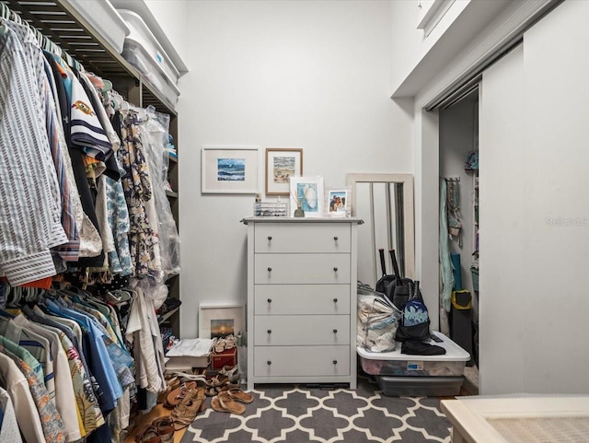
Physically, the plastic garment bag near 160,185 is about 1.13 meters in length.
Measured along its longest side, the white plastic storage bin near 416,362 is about 0.74 meters.
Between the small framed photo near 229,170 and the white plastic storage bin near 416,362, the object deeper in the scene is the small framed photo.
